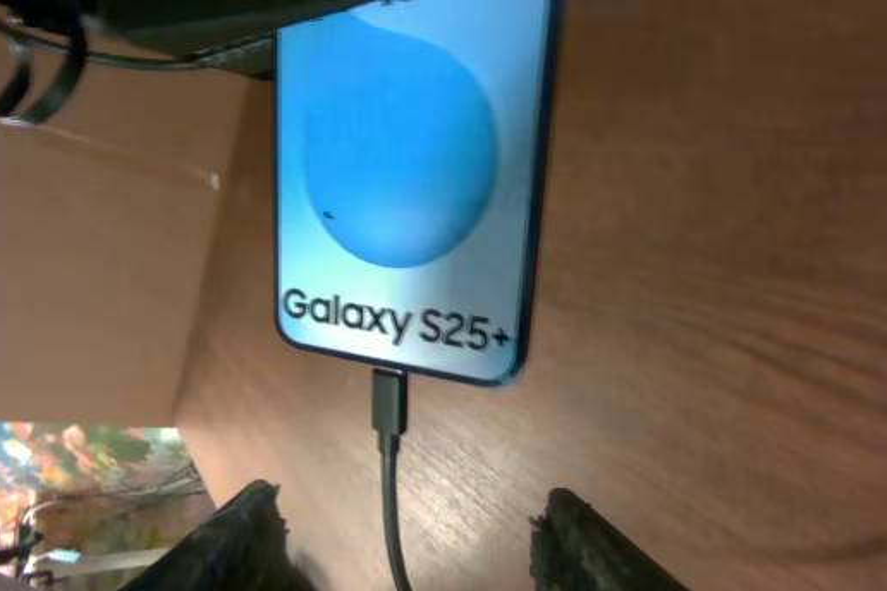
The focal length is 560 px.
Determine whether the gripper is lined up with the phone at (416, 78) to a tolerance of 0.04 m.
Nope.
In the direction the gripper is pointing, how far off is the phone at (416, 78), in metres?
0.071 m.
